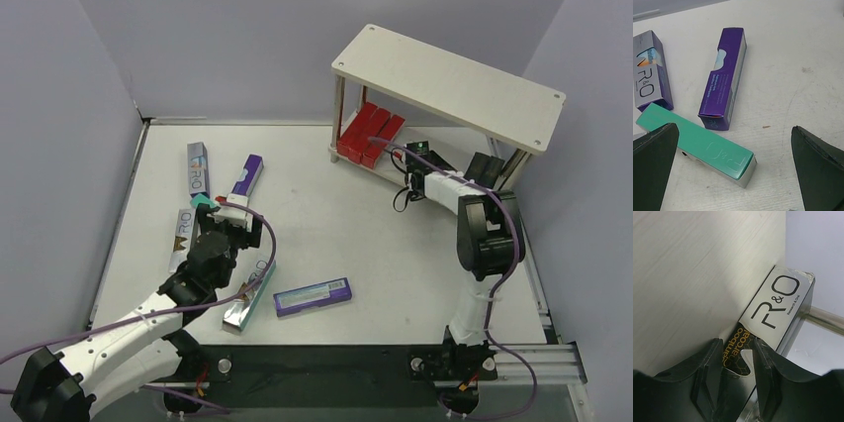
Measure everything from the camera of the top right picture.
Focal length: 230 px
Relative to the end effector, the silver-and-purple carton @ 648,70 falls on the left.
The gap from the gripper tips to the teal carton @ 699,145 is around 161 mm.
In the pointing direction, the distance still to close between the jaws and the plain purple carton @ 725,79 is 173 mm.
